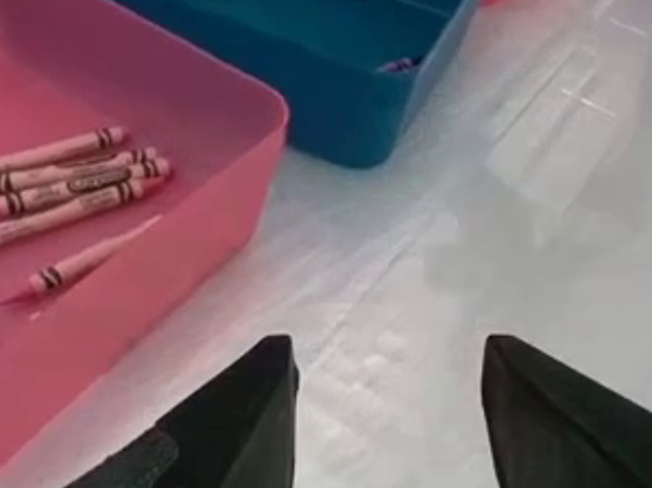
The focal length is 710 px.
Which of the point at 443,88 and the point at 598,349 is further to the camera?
the point at 443,88

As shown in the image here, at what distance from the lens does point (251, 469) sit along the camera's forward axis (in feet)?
0.24

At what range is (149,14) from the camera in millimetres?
344

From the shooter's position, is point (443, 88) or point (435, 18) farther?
point (435, 18)

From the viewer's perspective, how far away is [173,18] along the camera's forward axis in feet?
1.11

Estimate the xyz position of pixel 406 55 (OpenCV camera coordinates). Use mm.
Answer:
(50, -118, 444)

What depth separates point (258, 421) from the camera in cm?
7.7

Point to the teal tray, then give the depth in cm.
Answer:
(254, 35), 32.8 cm

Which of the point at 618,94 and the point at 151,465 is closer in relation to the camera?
the point at 151,465

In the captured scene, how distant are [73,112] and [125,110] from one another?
3.0 centimetres

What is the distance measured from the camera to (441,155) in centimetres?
38.5

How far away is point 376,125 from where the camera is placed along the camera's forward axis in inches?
13.44

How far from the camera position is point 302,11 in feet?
1.51

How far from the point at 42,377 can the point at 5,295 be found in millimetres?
72

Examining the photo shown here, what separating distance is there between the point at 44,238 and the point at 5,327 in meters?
0.05

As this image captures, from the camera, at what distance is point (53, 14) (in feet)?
1.14

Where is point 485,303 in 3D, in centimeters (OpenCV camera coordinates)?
(7.2, 2.7, 32.2)

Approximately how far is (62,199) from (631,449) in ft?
0.95
